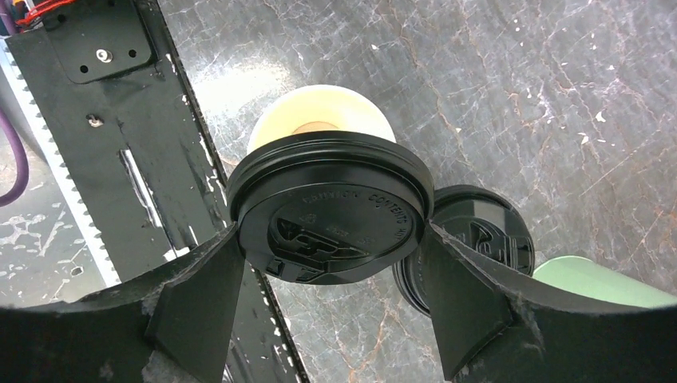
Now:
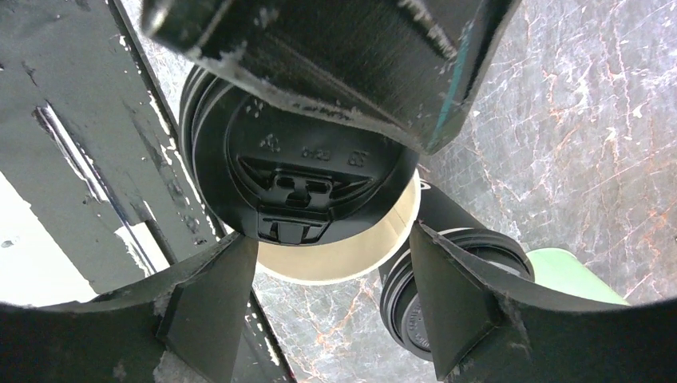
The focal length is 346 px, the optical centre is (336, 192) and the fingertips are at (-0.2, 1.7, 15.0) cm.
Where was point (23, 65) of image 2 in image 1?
[116, 119]
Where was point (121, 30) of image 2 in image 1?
[183, 91]
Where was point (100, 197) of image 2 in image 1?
[155, 223]
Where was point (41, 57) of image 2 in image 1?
[129, 113]
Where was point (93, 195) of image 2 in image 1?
[150, 220]
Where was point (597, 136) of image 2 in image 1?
[572, 140]
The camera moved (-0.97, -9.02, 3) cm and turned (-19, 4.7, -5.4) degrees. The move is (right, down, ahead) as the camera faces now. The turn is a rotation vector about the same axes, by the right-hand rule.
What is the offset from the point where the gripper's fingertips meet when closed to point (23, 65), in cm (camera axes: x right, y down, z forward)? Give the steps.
In image 1: (116, 119)
Lens distortion: small
Corrected for the turn = (116, 119) rotated by (19, -4.7, 5.4) degrees = (50, -53)
Disparity in y = -53 - 65 = -118 px
Pixels from centre = -53 - 192 = -245 px
Depth = (focal length × move down - pixels from centre × move ahead) / disparity = (346 × (-9.02) - (-245) × 3) / (-118) = (-3120.92 - (-735)) / (-118) = -2385.92 / (-118) = 20.2 cm
Right of the camera ≈ -18.5 cm
Down from the camera ≈ -7.5 cm
From the fingertips = (right, down, depth) - fingertips = (-18.5, -7.5, 20.2) - (-0.2, 1.7, 15.0) = (-18.3, -9.2, 5.2) cm
Between the fingers? no
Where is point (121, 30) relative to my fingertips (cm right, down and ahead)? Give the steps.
In image 1: (183, 91)
Lens distortion: small
Corrected for the turn = (183, 91) rotated by (19, -4.7, 5.4) degrees = (133, -82)
Disparity in y = -82 - 30 = -112 px
Pixels from centre = -82 - 192 = -274 px
Depth = (focal length × move down - pixels from centre × move ahead) / disparity = (346 × (-9.02) - (-274) × 3) / (-112) = (-3120.92 - (-822)) / (-112) = -2298.92 / (-112) = 20.5 cm
Right of the camera ≈ -12.9 cm
Down from the camera ≈ -9.7 cm
From the fingertips = (right, down, depth) - fingertips = (-12.9, -9.7, 20.5) - (-0.2, 1.7, 15.0) = (-12.7, -11.4, 5.5) cm
Between the fingers? no
